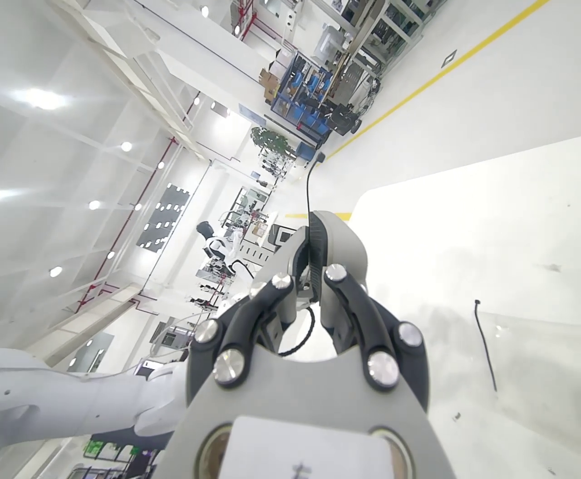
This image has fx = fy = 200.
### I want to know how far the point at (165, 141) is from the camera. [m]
6.1

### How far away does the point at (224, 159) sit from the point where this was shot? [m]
6.4

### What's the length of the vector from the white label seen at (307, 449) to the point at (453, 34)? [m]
3.1

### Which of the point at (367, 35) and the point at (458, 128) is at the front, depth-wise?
point at (458, 128)

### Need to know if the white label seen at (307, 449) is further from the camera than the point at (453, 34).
no

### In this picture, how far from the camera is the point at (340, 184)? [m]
3.0

